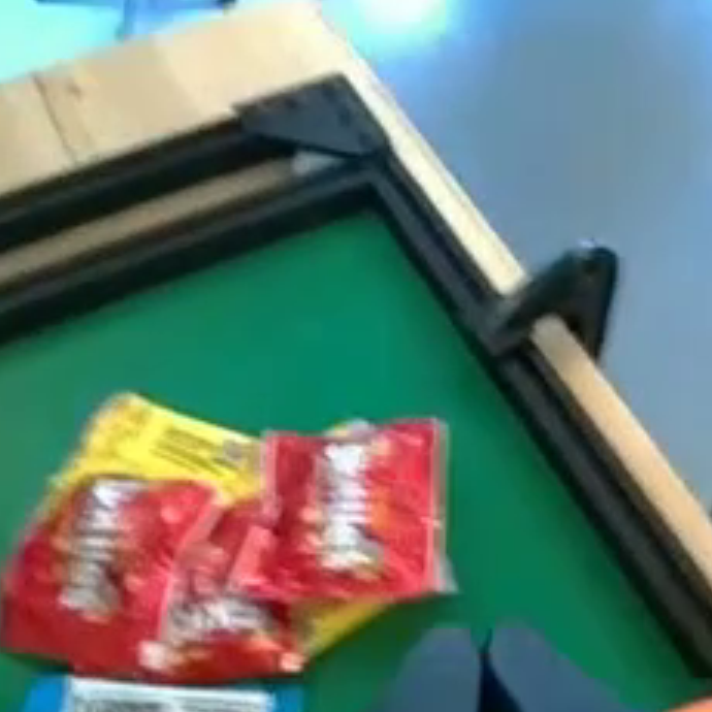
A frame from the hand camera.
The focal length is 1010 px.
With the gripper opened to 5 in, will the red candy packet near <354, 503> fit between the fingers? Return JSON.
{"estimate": true}
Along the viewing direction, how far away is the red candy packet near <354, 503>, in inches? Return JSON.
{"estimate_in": 14.8}
